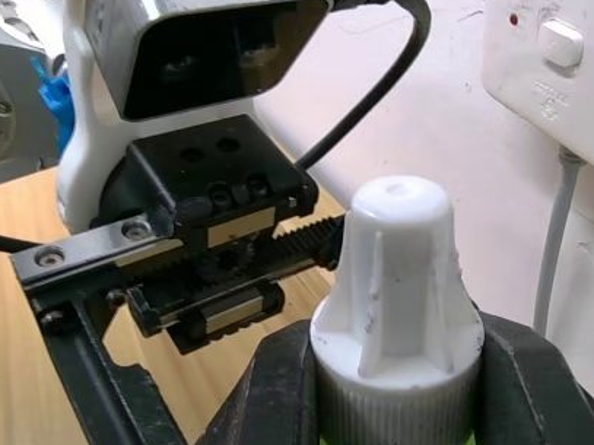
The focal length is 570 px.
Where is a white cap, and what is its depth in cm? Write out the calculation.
Pixel: (396, 330)
Endpoints: (311, 326), (482, 326)
Size in the image = 482 - 311 = 171 px
Actual size ≈ 2.5 cm
Distance from the camera = focal length * actual size / size in the image = 570 * 2.5 / 171 = 8.3 cm
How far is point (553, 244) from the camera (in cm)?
25.5
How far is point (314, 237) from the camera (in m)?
0.179
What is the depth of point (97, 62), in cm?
11.7
